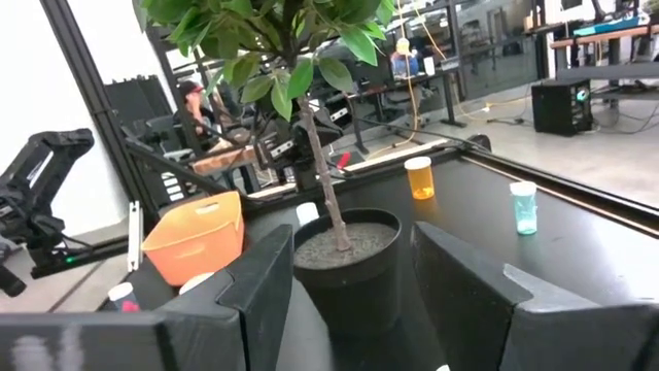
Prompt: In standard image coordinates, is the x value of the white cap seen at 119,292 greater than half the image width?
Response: no

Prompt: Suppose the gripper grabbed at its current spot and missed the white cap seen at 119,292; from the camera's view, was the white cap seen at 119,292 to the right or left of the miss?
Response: left

